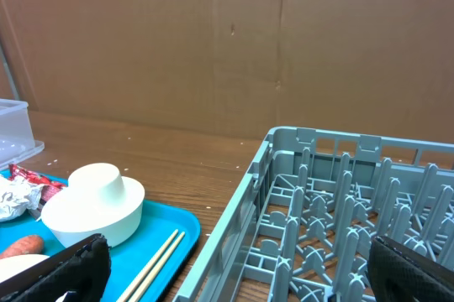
Pushing the white tissue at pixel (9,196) leftward: does that bring it nearer the image centre?
(A) yes
(B) no
B
Which way should the white tissue slide to get farther from the centre of the photo, left or right?
(A) right
(B) left
B
